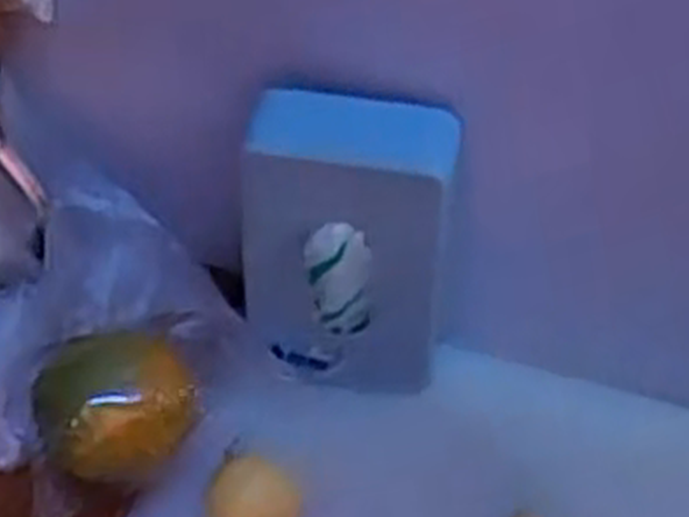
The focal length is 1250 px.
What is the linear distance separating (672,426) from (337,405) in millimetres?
205

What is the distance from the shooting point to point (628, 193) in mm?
770

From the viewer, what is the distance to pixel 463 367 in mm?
781

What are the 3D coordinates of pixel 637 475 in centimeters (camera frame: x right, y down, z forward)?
(17.5, 12.9, 74.6)

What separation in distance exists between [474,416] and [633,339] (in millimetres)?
110

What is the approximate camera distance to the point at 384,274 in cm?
72.8

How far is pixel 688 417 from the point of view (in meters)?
0.763

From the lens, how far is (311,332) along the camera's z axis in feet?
2.471

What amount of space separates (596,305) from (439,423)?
0.400 feet

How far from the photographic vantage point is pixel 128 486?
687 mm

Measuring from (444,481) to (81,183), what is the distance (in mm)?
281

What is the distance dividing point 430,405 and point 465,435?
0.093 ft

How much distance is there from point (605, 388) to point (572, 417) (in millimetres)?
28

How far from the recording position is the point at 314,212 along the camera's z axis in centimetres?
68.3

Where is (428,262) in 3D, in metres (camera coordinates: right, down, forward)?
(0.050, 0.002, 0.737)

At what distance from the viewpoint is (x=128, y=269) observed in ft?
2.336

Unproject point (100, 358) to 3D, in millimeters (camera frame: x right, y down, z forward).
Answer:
(-134, 55, 688)

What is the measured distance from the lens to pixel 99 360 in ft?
2.251
